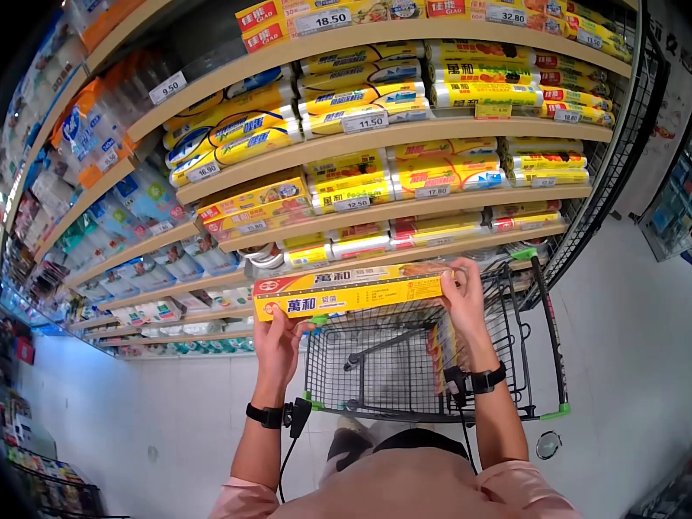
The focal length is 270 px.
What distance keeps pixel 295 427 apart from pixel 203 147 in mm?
614

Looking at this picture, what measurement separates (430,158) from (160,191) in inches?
28.16

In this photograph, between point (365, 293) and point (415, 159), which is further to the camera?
point (415, 159)

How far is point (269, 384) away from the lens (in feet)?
1.189

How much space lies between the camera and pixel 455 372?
1.282 feet

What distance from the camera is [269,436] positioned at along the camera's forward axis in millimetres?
344

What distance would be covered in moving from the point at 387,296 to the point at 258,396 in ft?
0.851

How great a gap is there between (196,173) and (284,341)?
44.7 centimetres

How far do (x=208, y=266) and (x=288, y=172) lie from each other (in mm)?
489

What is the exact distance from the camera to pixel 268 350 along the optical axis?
14.39 inches

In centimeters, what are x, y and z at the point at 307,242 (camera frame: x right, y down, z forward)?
(-12.8, -5.6, 87.7)

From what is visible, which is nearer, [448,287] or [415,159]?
[448,287]

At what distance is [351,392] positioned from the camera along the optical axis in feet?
3.402

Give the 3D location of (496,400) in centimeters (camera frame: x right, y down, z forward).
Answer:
(23.1, 21.9, 32.5)

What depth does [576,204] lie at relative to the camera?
0.701 meters

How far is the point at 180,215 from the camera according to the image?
2.148 ft

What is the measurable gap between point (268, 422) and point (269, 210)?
506mm

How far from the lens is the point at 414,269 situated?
41.8cm

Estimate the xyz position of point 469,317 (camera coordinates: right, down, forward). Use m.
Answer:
(0.189, 0.089, 0.374)

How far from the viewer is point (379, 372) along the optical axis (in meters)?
1.065
